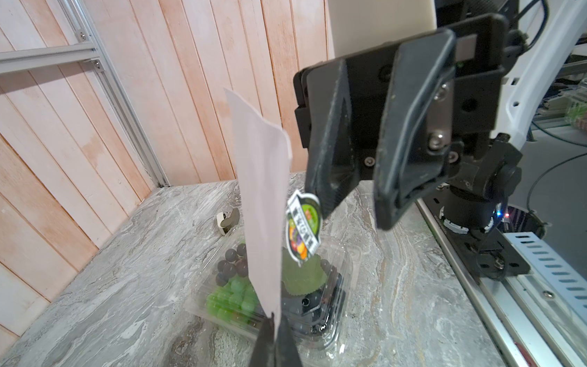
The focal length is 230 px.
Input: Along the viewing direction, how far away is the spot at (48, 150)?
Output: 46.3cm.
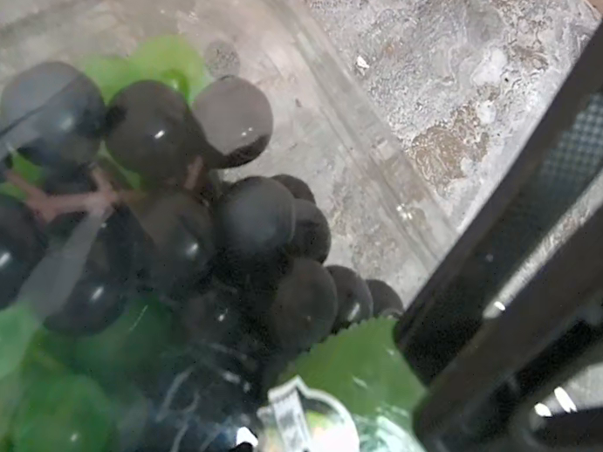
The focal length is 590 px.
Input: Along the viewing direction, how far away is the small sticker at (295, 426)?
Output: 10.0cm.
